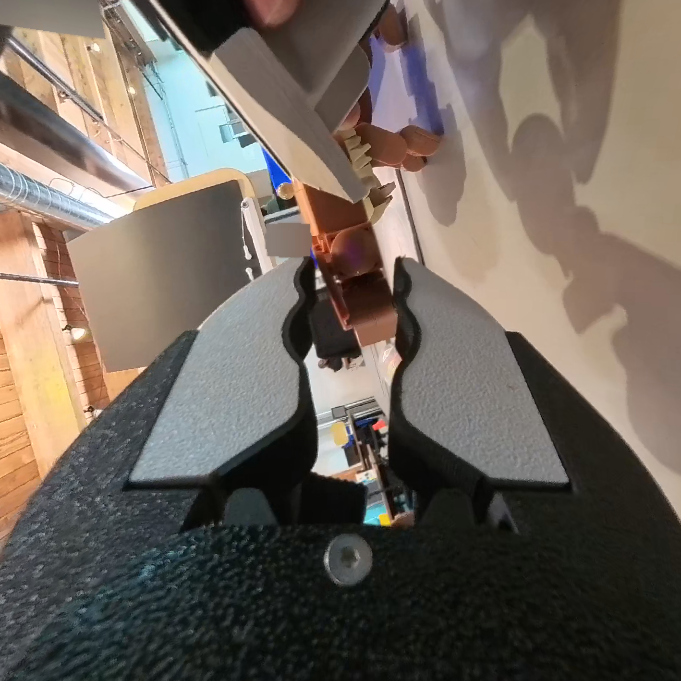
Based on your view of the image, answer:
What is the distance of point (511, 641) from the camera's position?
4.6cm

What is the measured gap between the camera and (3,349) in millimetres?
3288

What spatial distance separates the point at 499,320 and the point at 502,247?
1.73 inches

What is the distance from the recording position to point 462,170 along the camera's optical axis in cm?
19.0

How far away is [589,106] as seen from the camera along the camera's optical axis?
4.05 inches

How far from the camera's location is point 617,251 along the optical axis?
0.112m

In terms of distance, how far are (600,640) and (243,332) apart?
0.256 ft

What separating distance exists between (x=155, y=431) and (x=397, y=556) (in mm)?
46

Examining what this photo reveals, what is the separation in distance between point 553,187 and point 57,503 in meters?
0.157

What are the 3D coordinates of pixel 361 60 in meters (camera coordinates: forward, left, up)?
(0.150, -0.009, 0.119)

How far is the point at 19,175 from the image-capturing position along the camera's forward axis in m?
2.695

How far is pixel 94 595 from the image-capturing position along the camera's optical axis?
51 mm

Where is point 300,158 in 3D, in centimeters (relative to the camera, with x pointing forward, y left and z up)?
(11.1, 1.2, 5.6)

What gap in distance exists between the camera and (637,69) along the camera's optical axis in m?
0.086

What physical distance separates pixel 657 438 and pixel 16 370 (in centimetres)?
420.7

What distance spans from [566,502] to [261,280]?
8.7 cm

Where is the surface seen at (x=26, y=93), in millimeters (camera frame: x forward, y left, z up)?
(2655, 2238, 1784)

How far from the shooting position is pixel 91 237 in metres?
0.754
